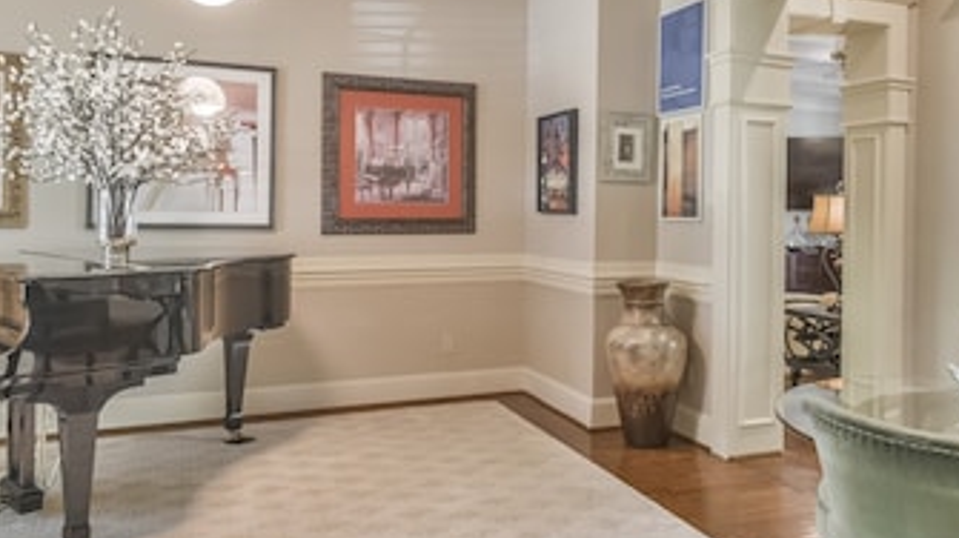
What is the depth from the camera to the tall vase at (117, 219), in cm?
314.9
